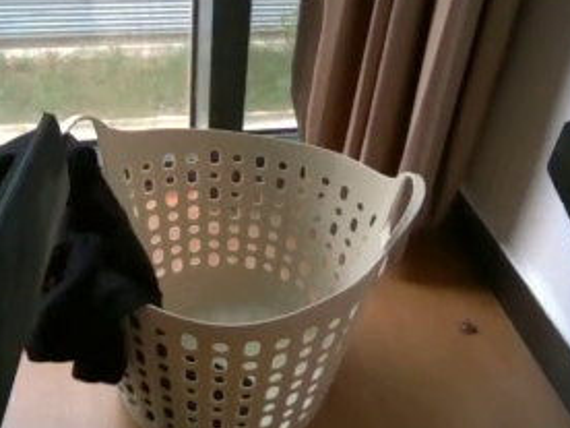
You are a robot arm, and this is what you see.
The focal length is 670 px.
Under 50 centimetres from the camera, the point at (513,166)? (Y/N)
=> N
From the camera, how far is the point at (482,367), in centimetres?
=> Approximately 115.2 centimetres.
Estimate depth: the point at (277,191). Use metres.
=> Depth: 1.126 metres.
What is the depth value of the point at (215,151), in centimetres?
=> Approximately 107.6 centimetres.
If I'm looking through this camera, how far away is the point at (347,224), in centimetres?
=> Somewhere near 107.7 centimetres.
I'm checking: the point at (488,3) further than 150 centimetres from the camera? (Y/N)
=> N
